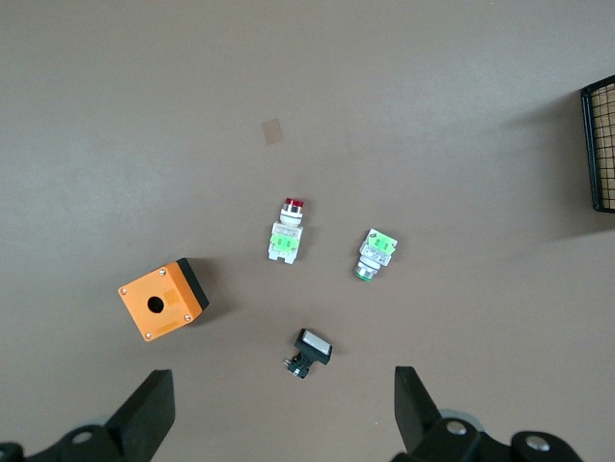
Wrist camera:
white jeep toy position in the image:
Not visible
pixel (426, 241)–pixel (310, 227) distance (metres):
0.155
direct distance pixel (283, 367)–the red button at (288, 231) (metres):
0.201
